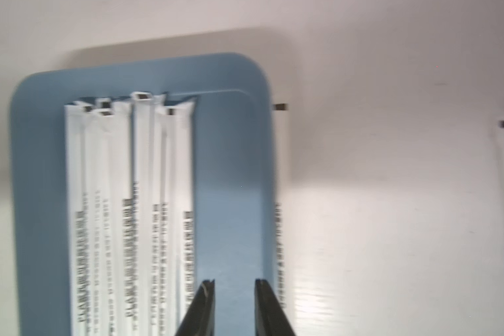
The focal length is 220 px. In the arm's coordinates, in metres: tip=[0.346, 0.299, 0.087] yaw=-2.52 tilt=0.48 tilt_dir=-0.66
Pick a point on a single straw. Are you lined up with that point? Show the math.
Single straw: at (280, 243)
Spot straight below the gripper: (243, 237)
Offset right in the picture ≈ 0.028 m
Offset up in the picture ≈ -0.003 m
Picture right, in the arm's axes = (cos(yaw), sin(yaw)) = (cos(-2.52), sin(-2.52)) = (-0.813, -0.582)
Picture up, in the arm's axes = (-sin(yaw), cos(yaw)) = (0.582, -0.813)
Move = offset right * picture right + offset up * picture up = 0.028 * (-0.813, -0.582) + (-0.003) * (0.582, -0.813) = (-0.025, -0.014) m
Goal = tip + move = (0.346, 0.299) + (-0.025, -0.014) = (0.321, 0.285) m
Length of the move = sqrt((-0.025)^2 + (-0.014)^2) = 0.029 m
Lined up (within 0.02 m)? 0.029 >= 0.02, so no
